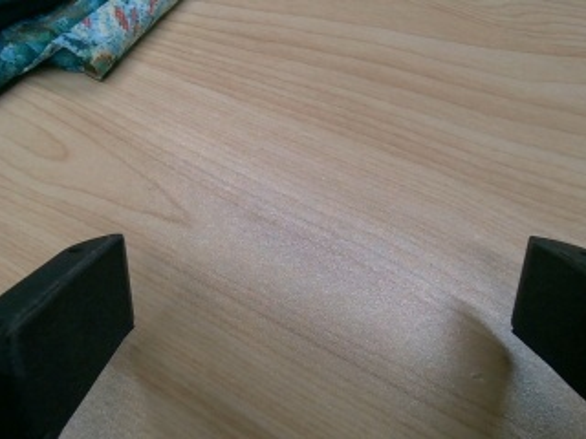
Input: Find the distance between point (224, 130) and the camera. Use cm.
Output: 13.4
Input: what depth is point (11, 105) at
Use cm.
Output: 13.9
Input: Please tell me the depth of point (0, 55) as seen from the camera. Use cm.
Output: 13.7
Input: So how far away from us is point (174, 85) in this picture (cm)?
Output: 14.5
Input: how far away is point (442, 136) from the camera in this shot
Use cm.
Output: 13.4
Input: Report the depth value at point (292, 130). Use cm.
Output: 13.5
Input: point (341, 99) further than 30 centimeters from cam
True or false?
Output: False.
